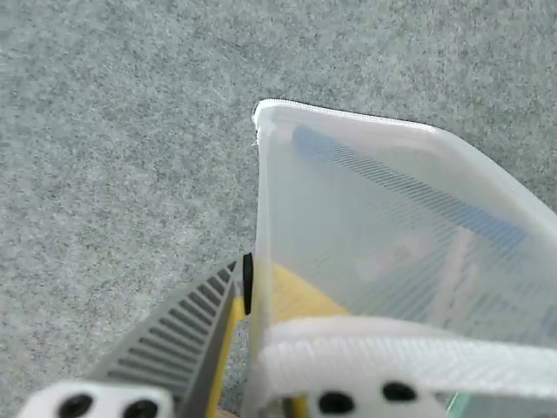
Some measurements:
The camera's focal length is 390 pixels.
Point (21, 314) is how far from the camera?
around 255 millimeters

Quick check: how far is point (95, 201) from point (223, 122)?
around 96 millimeters

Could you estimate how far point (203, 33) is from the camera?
around 251 millimeters

